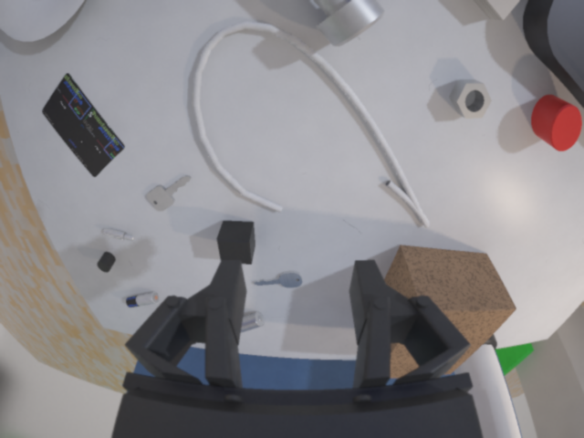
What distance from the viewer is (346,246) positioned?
10.48 inches

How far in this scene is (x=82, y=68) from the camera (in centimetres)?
17.0

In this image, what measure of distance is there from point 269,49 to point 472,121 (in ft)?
0.513

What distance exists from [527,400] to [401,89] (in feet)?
9.499

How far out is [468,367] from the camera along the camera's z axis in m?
0.340

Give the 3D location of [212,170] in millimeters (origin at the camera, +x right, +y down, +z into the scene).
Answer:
(-63, -38, 224)

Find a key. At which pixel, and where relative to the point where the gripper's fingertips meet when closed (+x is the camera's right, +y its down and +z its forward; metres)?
[165, 194], offset (-0.110, -0.044, 0.120)

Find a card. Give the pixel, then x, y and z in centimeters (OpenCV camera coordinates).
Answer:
(81,126), at (-17.9, -7.9, 19.8)

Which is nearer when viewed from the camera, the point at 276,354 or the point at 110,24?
the point at 110,24

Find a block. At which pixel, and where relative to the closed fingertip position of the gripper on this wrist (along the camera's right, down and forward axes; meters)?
(236, 241), offset (-0.046, -0.006, 0.116)

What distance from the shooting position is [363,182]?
22.5cm

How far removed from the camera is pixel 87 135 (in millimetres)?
204

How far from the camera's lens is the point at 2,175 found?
126.4cm

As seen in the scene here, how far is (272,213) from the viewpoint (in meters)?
0.247

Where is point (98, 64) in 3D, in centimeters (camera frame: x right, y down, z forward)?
(-14.7, -11.7, 16.9)

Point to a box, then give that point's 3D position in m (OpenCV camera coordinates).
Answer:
(453, 292), at (0.136, 0.062, 0.218)

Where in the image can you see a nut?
(478, 100)

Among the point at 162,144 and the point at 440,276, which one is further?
the point at 440,276

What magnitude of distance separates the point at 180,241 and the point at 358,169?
177mm

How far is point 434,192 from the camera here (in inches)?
8.93

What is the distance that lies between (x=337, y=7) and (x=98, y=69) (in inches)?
6.98

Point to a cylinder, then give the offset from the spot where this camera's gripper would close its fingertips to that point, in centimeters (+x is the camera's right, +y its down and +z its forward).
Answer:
(557,122), offset (19.6, -9.5, 3.4)

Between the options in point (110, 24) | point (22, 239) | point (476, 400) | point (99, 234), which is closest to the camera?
point (110, 24)
